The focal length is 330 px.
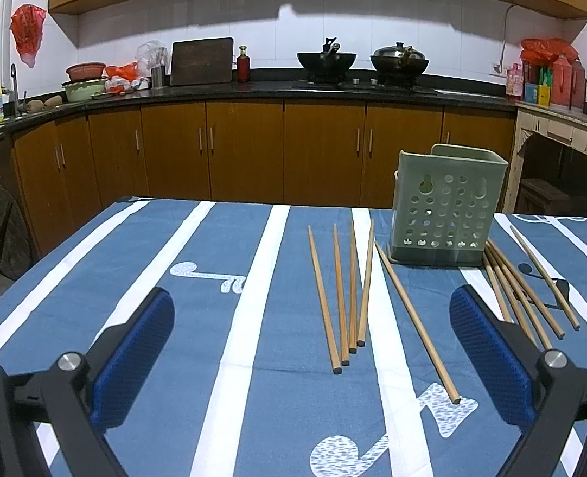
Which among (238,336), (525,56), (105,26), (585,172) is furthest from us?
(105,26)

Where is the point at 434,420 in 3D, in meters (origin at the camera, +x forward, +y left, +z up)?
(0.211, -0.104, -0.143)

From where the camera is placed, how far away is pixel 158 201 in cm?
58.4

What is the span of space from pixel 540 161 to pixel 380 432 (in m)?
1.79

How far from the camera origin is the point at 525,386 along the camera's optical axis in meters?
0.06

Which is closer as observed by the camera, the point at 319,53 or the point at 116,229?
the point at 116,229

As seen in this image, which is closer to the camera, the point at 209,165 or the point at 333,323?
the point at 333,323

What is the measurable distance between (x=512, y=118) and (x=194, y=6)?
2.04 meters

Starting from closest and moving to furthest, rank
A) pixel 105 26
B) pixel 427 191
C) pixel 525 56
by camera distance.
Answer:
pixel 427 191 < pixel 525 56 < pixel 105 26

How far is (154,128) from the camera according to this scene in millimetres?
1556

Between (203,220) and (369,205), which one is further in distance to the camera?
(369,205)

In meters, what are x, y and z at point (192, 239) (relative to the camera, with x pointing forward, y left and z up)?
(0.467, 0.146, -0.004)

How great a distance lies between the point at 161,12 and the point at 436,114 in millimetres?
1883

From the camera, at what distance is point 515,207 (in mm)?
1428

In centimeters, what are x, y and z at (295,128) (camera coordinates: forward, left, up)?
(150.0, -0.9, 51.1)

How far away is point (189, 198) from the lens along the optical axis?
172.7cm

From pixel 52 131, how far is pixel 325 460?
1.79 m

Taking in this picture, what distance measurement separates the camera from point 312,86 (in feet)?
5.03

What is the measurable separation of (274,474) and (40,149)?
5.582 feet

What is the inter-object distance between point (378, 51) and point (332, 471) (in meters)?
1.81

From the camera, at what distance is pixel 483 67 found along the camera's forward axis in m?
1.71

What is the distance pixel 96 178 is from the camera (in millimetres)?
1733

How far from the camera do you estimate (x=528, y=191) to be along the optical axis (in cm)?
125.2
